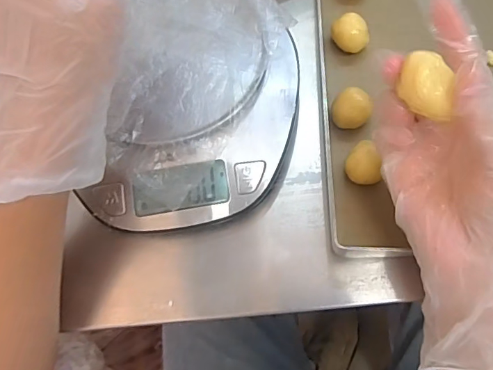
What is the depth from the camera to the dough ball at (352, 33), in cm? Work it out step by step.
Edge pixels: (350, 12), (350, 55)
Actual span across the line of sight ≈ 3.2 cm
Apparent span = 55 - 12 = 43 px
Focal length ≈ 440 px
Depth = focal length * actual span / apparent span = 440 * 3.2 / 43 = 32.7 cm
